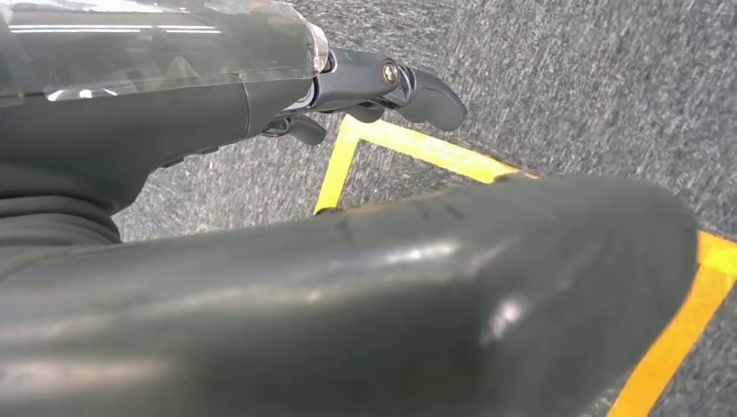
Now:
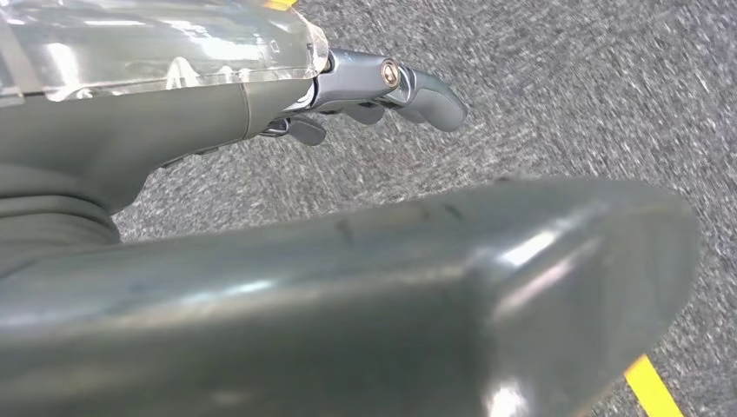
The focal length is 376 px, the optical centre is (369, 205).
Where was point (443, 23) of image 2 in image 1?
out of view
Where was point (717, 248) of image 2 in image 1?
out of view
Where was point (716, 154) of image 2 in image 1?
out of view
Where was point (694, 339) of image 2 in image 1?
out of view
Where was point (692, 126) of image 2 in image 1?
out of view
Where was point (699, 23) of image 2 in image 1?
out of view
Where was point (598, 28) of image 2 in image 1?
out of view
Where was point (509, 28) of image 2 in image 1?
out of view
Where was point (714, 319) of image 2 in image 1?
out of view
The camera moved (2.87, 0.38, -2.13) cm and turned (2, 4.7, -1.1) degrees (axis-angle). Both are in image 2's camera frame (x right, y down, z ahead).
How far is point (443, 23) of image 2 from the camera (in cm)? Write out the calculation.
Same point in image 1: out of view, so can't triangulate
Depth ≈ 43.1 cm
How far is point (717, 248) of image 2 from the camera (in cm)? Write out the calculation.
Same point in image 1: out of view, so can't triangulate
Depth ≈ 39.1 cm
